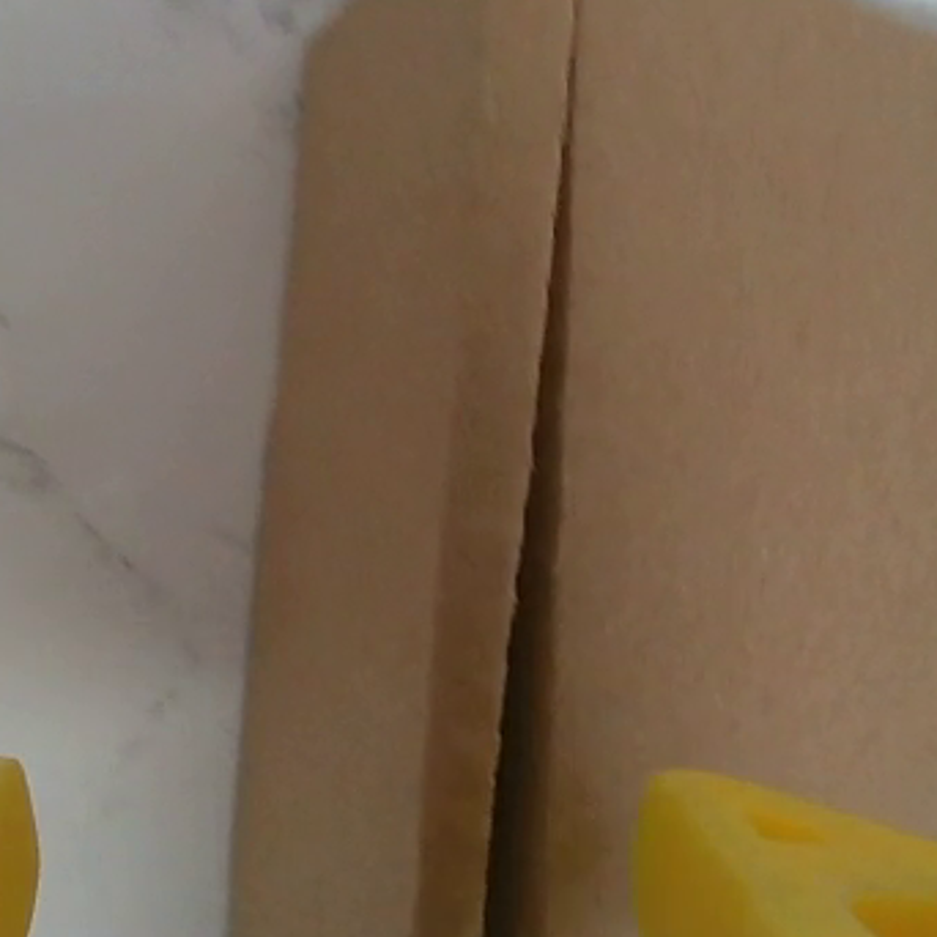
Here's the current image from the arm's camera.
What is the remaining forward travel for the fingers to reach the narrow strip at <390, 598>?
Around 0.019 m

